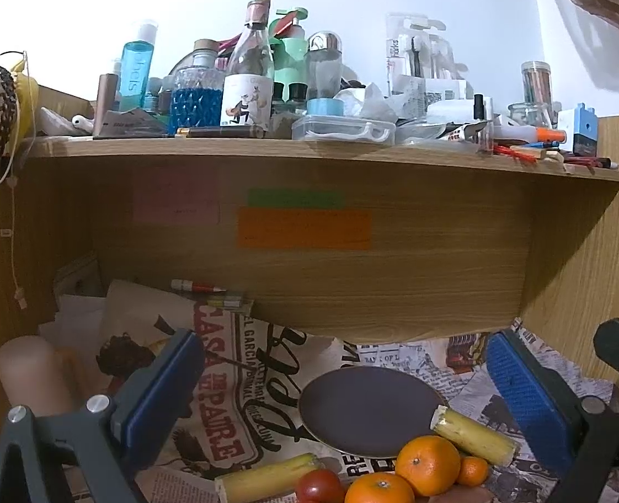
Prompt: Which is the closer of the two, pixel 495,69 or pixel 318,120? Reply in plain English.
Response: Pixel 318,120 is nearer the lens.

Prompt: Please report the distance between the lens and pixel 571,138. Reply in plain English.
Response: The camera is 35.9 centimetres from pixel 571,138.

Prompt: Now find how far pixel 318,120 is from pixel 208,466. Reply in plain English.
Response: roughly 37.2 centimetres

Prompt: Work out how far pixel 495,69 is from pixel 112,16. Reply in plain English.
Response: ~71.0 centimetres

Prompt: Where along the depth axis is pixel 604,289, counting from the camera? Reply in plain English.
Response: Depth: 35.1 centimetres.

Prompt: Could you tell me how far apart pixel 604,289 and pixel 571,138 really are? Reply in plain English.
Response: roughly 22.9 centimetres

